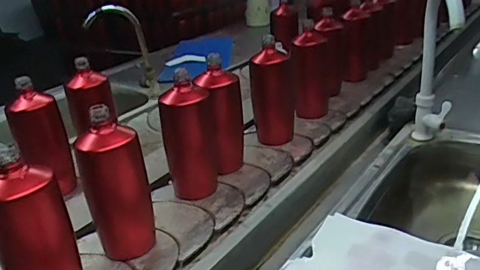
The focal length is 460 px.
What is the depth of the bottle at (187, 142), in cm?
75.0
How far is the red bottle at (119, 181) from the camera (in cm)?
62.3
